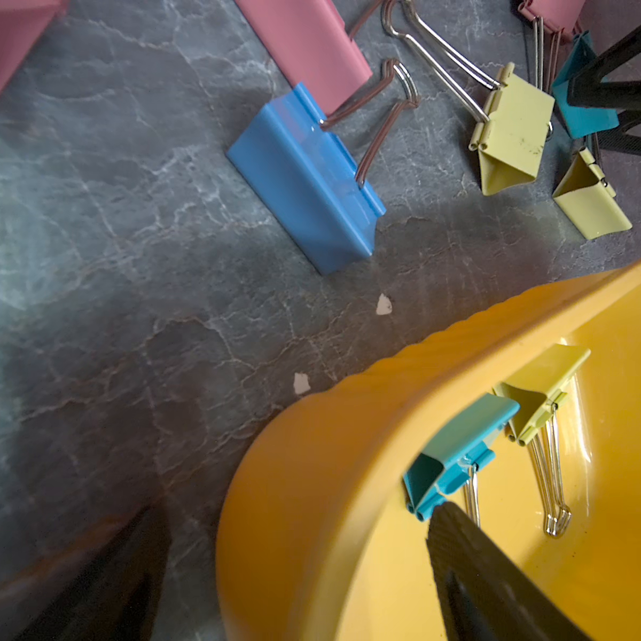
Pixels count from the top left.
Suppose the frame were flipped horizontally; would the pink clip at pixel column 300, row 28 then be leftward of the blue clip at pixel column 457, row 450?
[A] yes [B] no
[B] no
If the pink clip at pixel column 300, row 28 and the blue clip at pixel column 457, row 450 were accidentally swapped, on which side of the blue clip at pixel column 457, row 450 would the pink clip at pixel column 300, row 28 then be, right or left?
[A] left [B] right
[B] right
